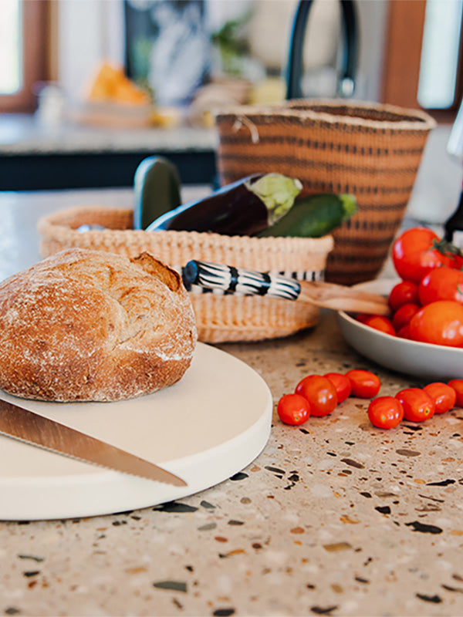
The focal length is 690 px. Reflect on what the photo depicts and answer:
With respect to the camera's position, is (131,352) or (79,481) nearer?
(79,481)

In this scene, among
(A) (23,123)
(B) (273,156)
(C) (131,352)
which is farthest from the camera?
(A) (23,123)

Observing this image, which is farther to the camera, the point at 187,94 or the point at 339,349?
the point at 187,94

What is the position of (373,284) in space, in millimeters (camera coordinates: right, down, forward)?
(212, -36, 1024)

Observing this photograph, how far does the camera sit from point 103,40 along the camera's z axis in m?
3.79

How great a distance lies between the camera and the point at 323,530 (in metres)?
0.50

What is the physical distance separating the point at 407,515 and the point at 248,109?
2.53 ft

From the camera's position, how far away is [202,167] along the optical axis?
298 centimetres

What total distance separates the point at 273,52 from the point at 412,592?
3762mm

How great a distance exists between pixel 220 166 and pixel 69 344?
711 millimetres

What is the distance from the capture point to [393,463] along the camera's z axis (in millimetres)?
603

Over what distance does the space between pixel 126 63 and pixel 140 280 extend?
11.3ft

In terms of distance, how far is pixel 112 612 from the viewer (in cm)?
40

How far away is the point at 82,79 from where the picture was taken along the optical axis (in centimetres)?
383

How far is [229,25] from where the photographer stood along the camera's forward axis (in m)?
3.74

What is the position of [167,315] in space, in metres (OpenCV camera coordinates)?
(-0.06, 0.01, 0.65)

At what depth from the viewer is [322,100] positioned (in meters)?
1.38

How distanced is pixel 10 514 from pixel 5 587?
0.23 ft

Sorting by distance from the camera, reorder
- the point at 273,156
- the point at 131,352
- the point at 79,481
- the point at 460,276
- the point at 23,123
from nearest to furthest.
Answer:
1. the point at 79,481
2. the point at 131,352
3. the point at 460,276
4. the point at 273,156
5. the point at 23,123

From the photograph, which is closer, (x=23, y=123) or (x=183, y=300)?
(x=183, y=300)

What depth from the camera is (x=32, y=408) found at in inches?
23.9

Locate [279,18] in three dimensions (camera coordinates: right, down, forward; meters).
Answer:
(0.26, -1.59, 3.77)

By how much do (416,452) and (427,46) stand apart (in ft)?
12.0
